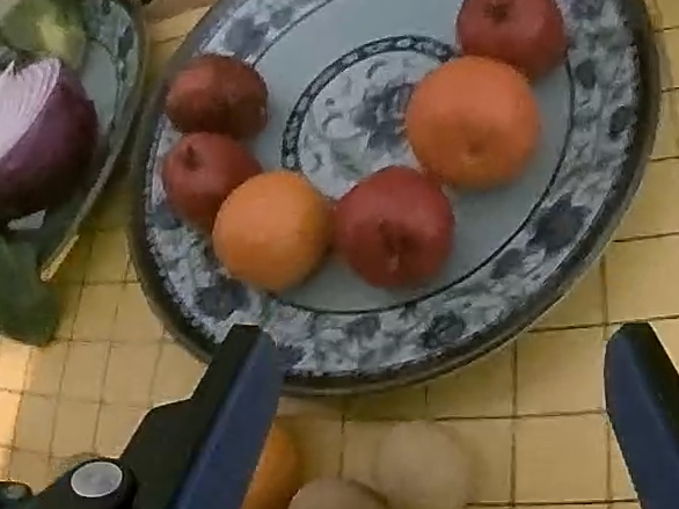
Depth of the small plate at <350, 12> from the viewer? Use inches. 10 inches
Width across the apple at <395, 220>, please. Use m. 0.03 metres
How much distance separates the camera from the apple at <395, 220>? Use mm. 175 millimetres
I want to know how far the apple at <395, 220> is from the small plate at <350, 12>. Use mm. 108 millimetres
